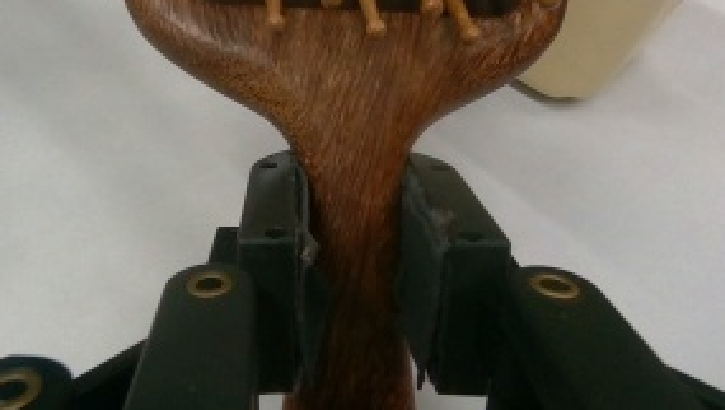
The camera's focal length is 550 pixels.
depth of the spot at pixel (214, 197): 0.194 m
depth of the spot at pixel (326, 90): 0.083 m
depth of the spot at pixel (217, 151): 0.204 m
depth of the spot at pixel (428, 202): 0.081 m
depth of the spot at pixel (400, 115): 0.085 m
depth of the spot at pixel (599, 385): 0.057 m
